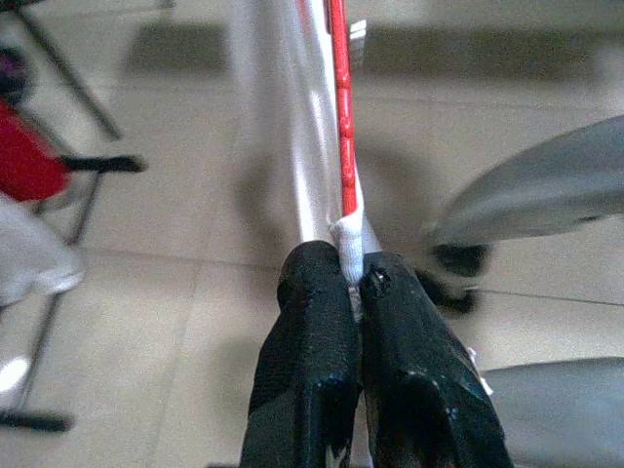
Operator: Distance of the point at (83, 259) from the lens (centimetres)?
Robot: 96.2
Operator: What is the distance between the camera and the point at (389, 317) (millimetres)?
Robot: 68
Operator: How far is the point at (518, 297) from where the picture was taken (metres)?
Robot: 0.892
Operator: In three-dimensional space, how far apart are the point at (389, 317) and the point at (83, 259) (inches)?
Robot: 42.1
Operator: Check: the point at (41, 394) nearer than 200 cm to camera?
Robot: Yes.
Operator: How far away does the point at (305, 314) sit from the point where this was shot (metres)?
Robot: 0.068
